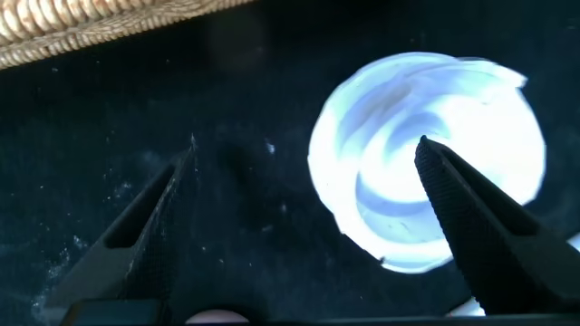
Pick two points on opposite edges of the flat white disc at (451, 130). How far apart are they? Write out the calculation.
Physical size ≈ 12.5 cm
Edge pixels: (335, 215), (524, 77)
Apparent size = √((524 − 335)² + (215 − 77)²) = 234 px
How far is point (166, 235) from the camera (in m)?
0.09
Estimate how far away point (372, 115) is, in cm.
12.2
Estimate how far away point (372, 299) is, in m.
0.20
